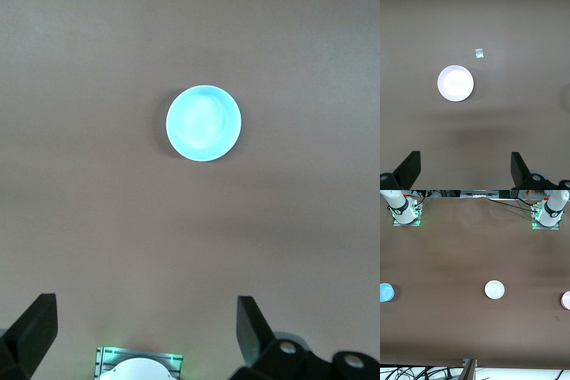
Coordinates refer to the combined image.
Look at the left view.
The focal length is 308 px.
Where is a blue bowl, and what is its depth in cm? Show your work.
Pixel: (203, 123)
Opposite edges: (165, 123), (242, 123)
Apparent size = 242 - 165 = 77 px
True size ≈ 12.3 cm
Depth = focal length * true size / apparent size = 308 * 12.3 / 77 = 49.2 cm
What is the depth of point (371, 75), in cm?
50.6
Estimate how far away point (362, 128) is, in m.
0.53
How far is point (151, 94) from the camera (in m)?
0.51
